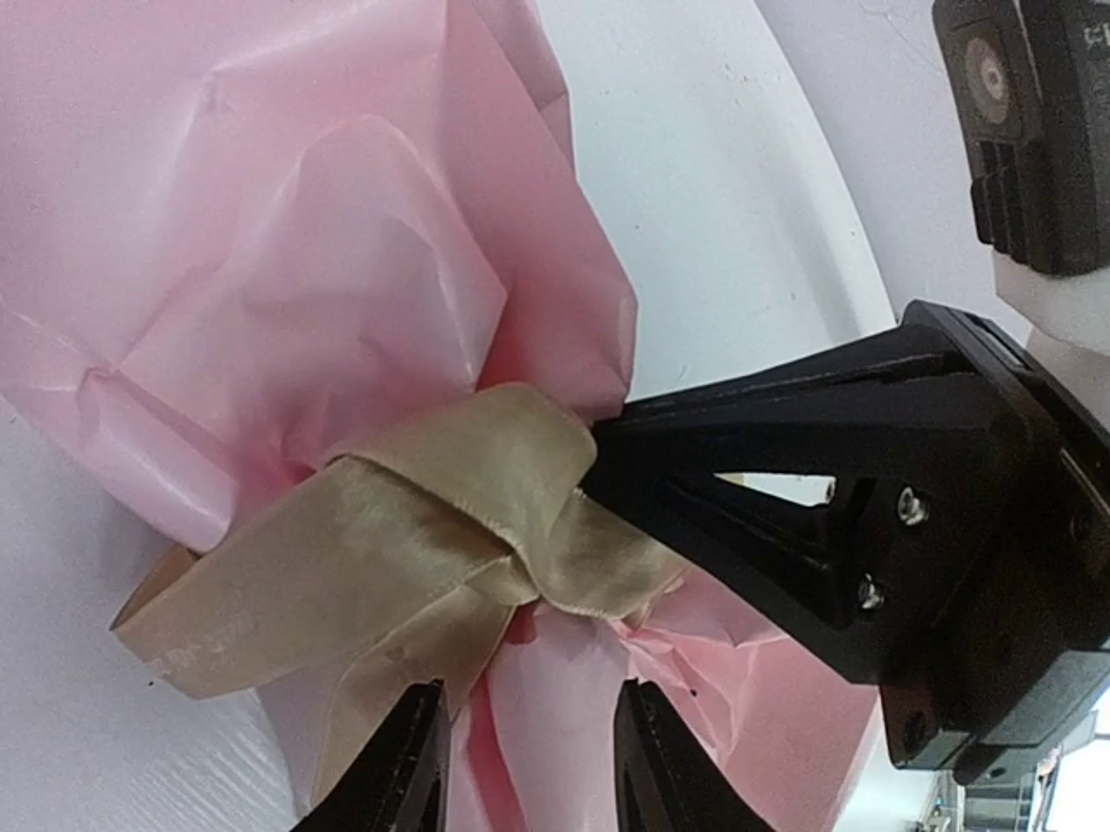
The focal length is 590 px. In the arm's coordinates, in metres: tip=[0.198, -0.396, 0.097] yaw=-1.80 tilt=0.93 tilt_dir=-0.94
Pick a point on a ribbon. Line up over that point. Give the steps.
Ribbon: pixel (434, 520)
Spot straight below the gripper: (340, 626)
Offset right in the image ~ -0.017 m, after correcting for the viewing angle (in raw pixels, the point is right of the landing spot)
Offset up in the image ~ 0.032 m
Image right, in the arm's axes = (cos(yaw), sin(yaw)) = (cos(-1.80), sin(-1.80)) = (-0.227, -0.974)
Image up, in the arm's axes = (-sin(yaw), cos(yaw)) = (0.974, -0.227)
Move = offset right * image right + offset up * image up = -0.017 * (-0.227, -0.974) + 0.032 * (0.974, -0.227) = (0.035, 0.009) m
Goal = tip + move = (0.198, -0.396) + (0.035, 0.009) = (0.233, -0.387) m
Length of the move = sqrt(0.035**2 + 0.009**2) = 0.036 m
Lined up before the move (within 0.02 m)? 0.036 >= 0.02, so no
